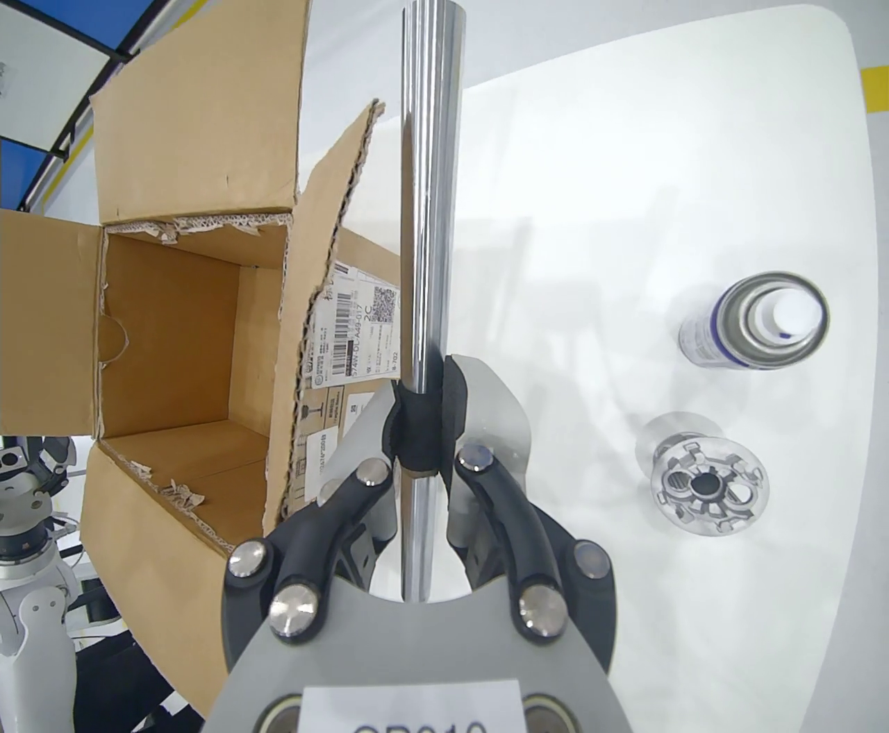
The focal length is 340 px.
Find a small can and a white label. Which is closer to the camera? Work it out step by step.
Small can: at (769, 319), depth ~ 13.2 cm
White label: at (467, 706), depth ~ 5.1 cm
Compare the depths: 5.1 < 13.2
Closer: white label
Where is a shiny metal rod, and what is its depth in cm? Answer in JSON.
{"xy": [433, 26], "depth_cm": 7.9}
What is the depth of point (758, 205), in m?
0.210
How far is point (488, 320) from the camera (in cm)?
30.2
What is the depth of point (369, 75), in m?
1.095
